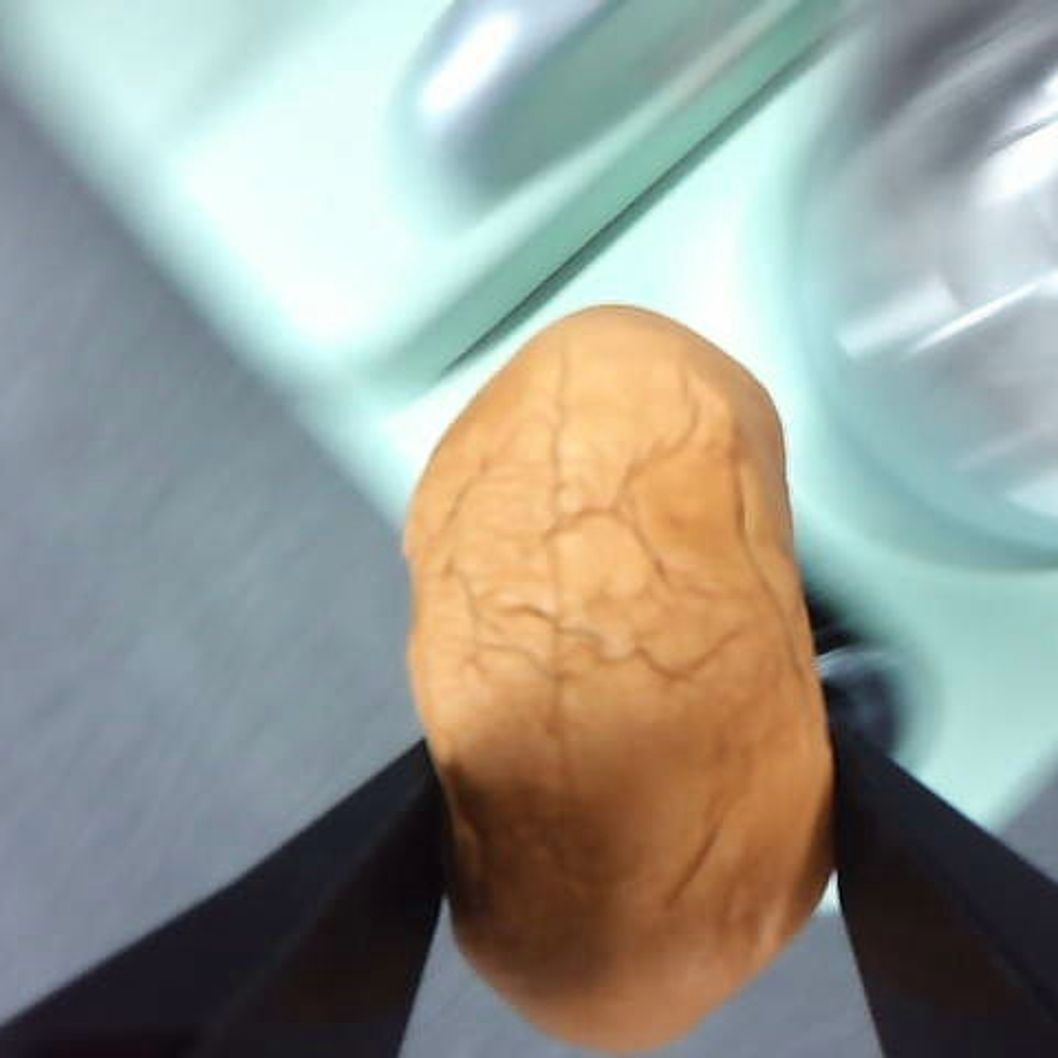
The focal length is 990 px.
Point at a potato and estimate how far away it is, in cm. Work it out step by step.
Pixel: (613, 682)
Endpoints: (419, 709), (811, 648)
Span in the image = √((811 - 419)² + (709 - 648)²) = 397 px
Physical span ≈ 4.6 cm
Distance = focal length × physical span / span in the image = 990 × 4.6 / 397 = 11.5 cm
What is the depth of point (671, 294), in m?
0.268
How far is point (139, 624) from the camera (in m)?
0.313
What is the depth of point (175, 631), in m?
0.313
